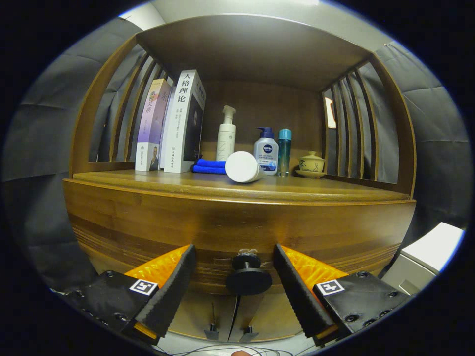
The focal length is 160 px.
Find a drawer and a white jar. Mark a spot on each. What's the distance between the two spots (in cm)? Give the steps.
Drawer: at (235, 232), depth ≈ 13.7 cm
White jar: at (242, 167), depth ≈ 18.0 cm
Gap across the image ≈ 7.1 cm
Depth gap = 18.0 − 13.7 = 4.3 cm
Distance = √(gap across the image² + depth gap²) = √(7.1² + 4.3²) = 8.3 cm
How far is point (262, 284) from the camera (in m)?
0.11
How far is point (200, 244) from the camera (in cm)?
13.8
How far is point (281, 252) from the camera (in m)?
0.12
